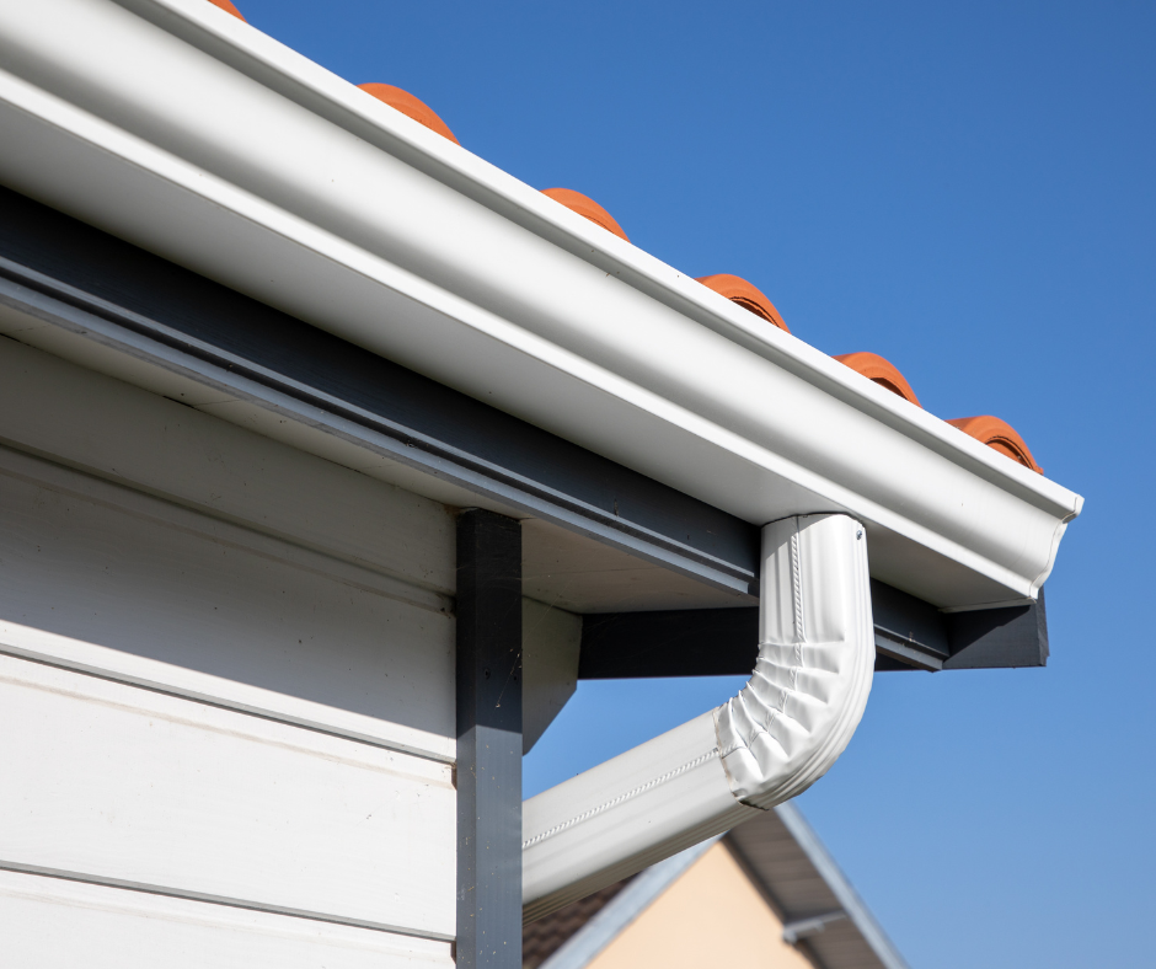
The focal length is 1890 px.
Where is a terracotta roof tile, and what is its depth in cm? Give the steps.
Position in the image: (410, 107)
Edges: (359, 84), (460, 143)
Size in pixels = sqrt((460 - 359)^2 + (143 - 84)^2) = 117 px
Actual size: about 12.0 cm
Depth = focal length * actual size / size in pixels = 1890 * 12.0 / 117 = 193.8 cm
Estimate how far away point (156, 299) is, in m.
1.855
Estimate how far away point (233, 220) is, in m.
1.801
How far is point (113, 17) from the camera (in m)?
1.701
